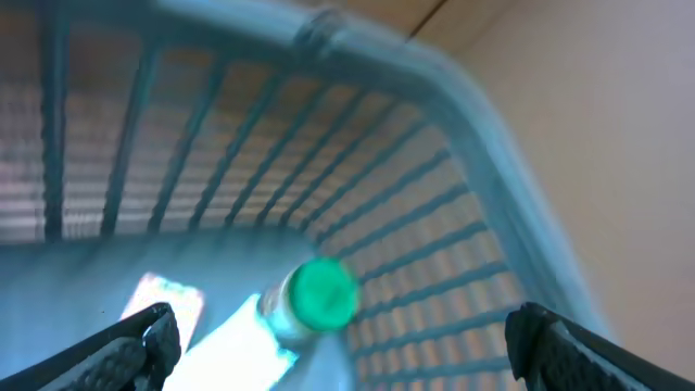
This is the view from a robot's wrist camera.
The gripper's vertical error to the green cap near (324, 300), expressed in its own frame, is 14.9 cm down.
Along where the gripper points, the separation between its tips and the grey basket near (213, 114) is 15.8 cm.
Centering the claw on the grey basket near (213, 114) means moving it 8.8 cm left and 1.9 cm up.
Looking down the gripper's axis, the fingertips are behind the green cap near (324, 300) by 17.1 cm.
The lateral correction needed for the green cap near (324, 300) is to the left.
